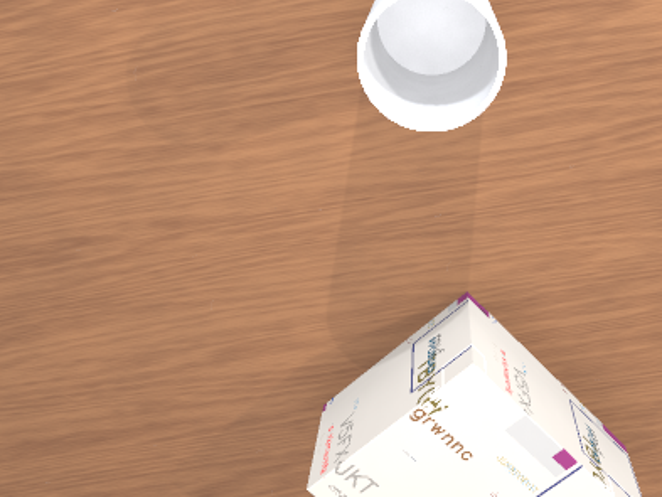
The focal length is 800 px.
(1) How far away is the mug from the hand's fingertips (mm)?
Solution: about 371 millimeters
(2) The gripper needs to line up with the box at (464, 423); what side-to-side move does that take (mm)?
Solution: right by 29 millimeters
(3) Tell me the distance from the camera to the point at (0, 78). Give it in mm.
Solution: about 457 millimeters
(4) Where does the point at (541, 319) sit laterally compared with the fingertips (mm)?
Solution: right by 82 millimeters
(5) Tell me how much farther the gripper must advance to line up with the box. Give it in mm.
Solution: about 289 millimeters
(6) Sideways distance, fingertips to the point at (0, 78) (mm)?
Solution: left by 236 millimeters
